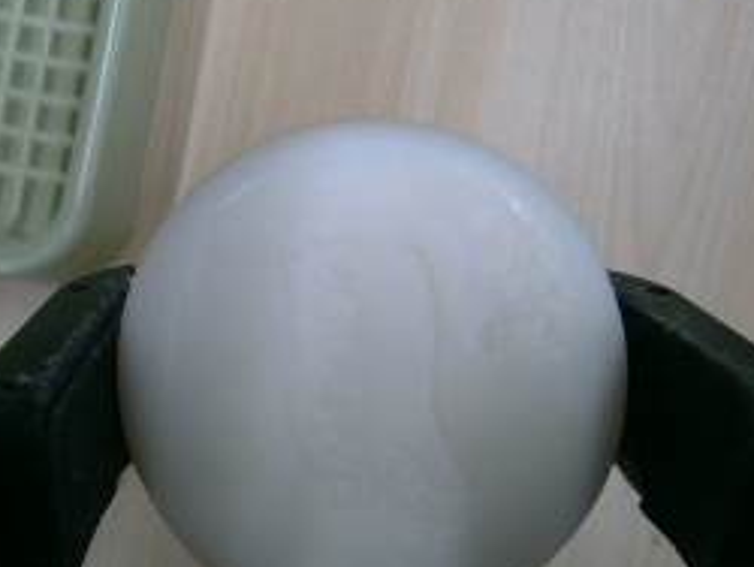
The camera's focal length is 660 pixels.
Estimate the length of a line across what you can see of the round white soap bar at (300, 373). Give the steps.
True size ~ 6.1 cm
Endpoints: (122, 373), (625, 373)
Size in pixels = 625 - 122 = 503 px
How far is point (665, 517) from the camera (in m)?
0.077
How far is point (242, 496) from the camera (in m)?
0.075
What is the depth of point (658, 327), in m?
0.079
